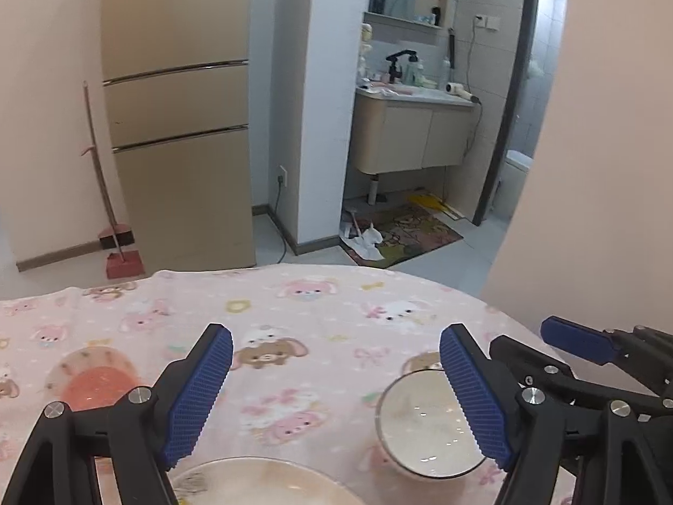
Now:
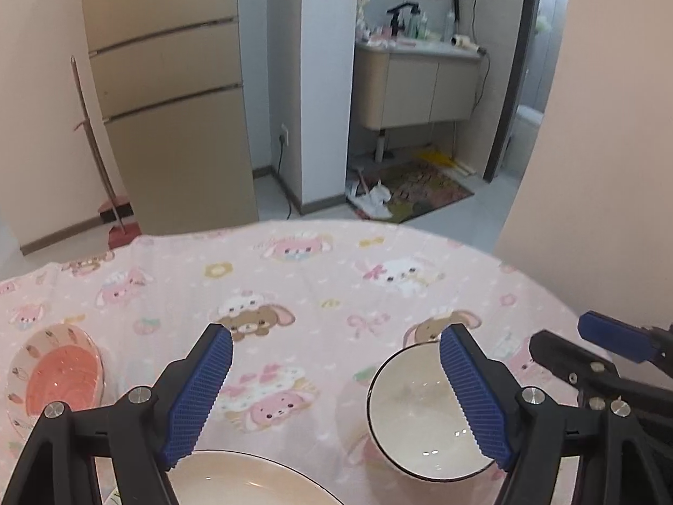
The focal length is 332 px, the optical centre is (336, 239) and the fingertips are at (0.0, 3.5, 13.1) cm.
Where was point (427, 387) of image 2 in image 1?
[424, 407]
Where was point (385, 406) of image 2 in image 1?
[389, 422]
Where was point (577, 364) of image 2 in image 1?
[534, 367]
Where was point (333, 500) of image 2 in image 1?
[346, 494]
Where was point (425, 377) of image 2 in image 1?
[422, 398]
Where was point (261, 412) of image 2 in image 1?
[281, 429]
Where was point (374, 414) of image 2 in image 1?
[383, 424]
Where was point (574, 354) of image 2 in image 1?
[531, 357]
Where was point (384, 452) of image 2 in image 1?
[391, 456]
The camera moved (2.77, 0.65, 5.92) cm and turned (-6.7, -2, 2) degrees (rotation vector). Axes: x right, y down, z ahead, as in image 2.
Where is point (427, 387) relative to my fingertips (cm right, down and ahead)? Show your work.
Match in image 1: (424, 407)
Lens distortion: too large to triangulate
Estimated depth ≈ 27.0 cm
Right of the camera ≈ 8.3 cm
Down from the camera ≈ 13.3 cm
From the fingertips = (right, down, depth) − fingertips = (8.3, 13.3, 27.0) − (0.0, 3.5, 13.1) = (8.3, 9.8, 13.9) cm
Between the fingers? no
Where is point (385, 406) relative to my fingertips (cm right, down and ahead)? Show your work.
Match in image 1: (389, 422)
Lens distortion: too large to triangulate
Estimated depth ≈ 25.2 cm
Right of the camera ≈ 4.2 cm
Down from the camera ≈ 14.0 cm
From the fingertips = (right, down, depth) − fingertips = (4.2, 14.0, 25.2) − (0.0, 3.5, 13.1) = (4.2, 10.5, 12.1) cm
Between the fingers? no
